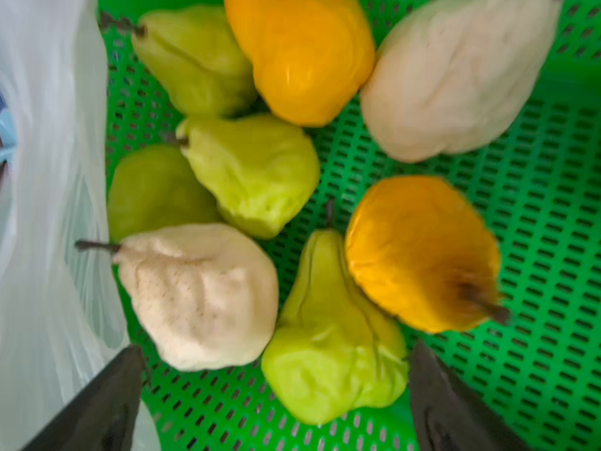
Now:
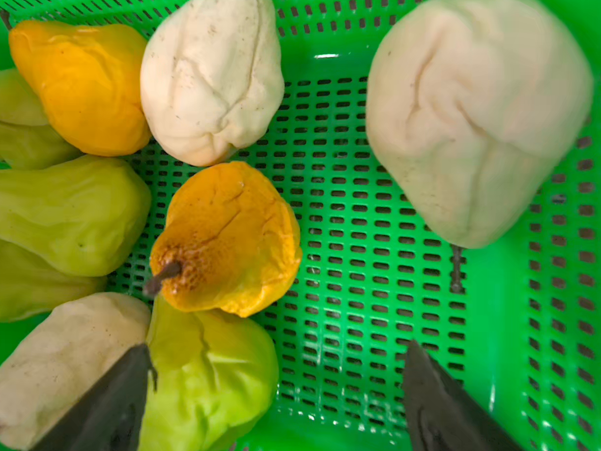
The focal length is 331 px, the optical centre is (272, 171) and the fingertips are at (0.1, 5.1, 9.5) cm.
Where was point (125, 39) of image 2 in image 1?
[359, 11]
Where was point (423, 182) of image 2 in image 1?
out of view
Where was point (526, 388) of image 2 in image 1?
out of view
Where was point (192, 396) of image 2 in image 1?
[359, 375]
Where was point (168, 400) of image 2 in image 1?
[337, 368]
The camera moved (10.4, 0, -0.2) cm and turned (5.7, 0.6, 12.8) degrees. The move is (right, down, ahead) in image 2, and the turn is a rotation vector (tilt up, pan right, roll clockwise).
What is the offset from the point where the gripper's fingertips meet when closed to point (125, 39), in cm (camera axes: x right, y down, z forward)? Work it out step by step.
Same point in image 1: (359, 11)
Lens distortion: small
Without the rotation = (359, 11) rotated by (-5.7, -0.6, -12.8) degrees = (319, 36)
Parallax in x = 319 - 125 = 194 px
Pixels from centre = 319 - 272 = 47 px
Depth = (focal length × move right - pixels from centre × move ahead) / parallax = (331 × 10.4 - 47 × (-0.2)) / 194 = (3442.4 - (-9.4)) / 194 = 3451.8 / 194 = 17.8 cm
Right of the camera ≈ -7.9 cm
Down from the camera ≈ -6.7 cm
From the fingertips = (right, down, depth) - fingertips = (-7.9, -6.7, 17.8) - (0.1, 5.1, 9.5) = (-8.0, -11.8, 8.3) cm
Between the fingers? no
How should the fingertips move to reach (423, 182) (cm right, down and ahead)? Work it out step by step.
Same point in image 1: out of view, so can't triangulate
Depth ≈ 12.3 cm
Right of the camera = (x - centre x) × depth / focal length = (423 - 272) × 12.3 / 331 = 5.6 cm
Down from the camera = (y - centre y) × depth / focal length = (182 - 171) × 12.3 / 331 = 0.4 cm
From the fingertips = (right, down, depth) - fingertips = (5.6, 0.4, 12.3) - (0.1, 5.1, 9.5) = (5.5, -4.7, 2.8) cm
Between the fingers? no
